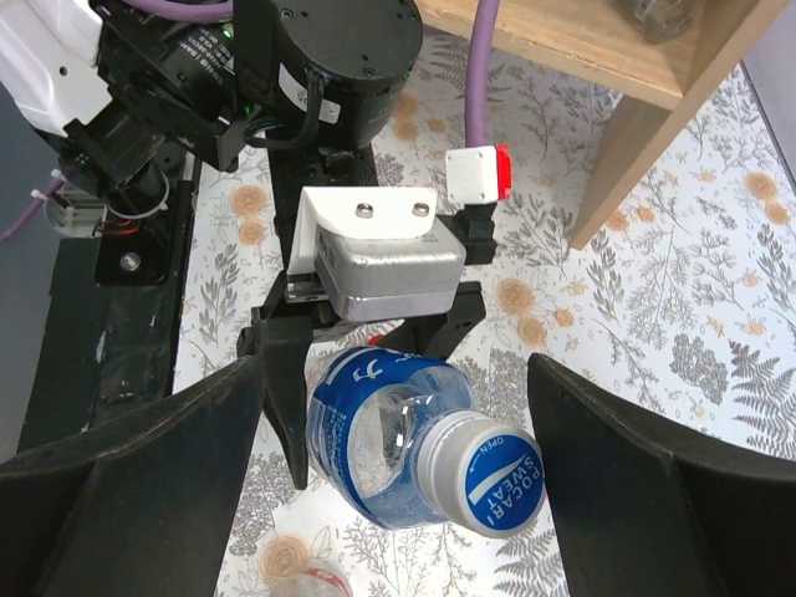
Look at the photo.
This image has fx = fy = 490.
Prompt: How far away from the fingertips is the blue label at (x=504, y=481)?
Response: 4.7 cm.

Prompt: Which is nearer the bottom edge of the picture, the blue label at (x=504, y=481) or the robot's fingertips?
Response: The blue label at (x=504, y=481).

